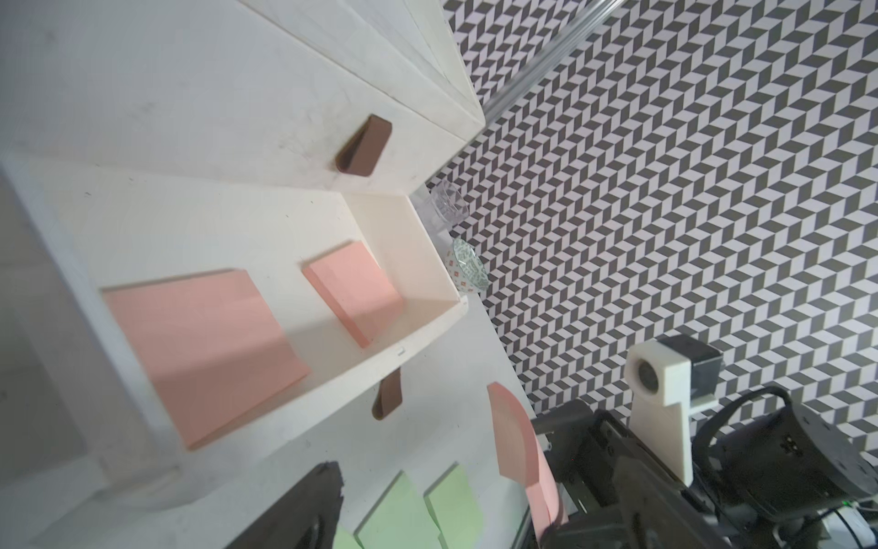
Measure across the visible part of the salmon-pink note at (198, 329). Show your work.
Physical span ~ 8.0 cm
Opposite edges: (167, 281), (249, 409)
Span in the image = sqrt((249 - 167)**2 + (409 - 281)**2) = 152 px
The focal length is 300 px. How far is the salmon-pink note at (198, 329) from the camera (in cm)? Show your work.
Distance from the camera = focal length * physical span / span in the image = 300 * 8.0 / 152 = 15.8 cm
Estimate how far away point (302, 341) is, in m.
0.23
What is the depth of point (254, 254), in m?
0.23
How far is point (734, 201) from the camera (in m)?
0.58
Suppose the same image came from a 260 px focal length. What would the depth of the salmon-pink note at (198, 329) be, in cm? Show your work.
Distance from the camera = focal length * physical span / span in the image = 260 * 8.0 / 152 = 13.7 cm
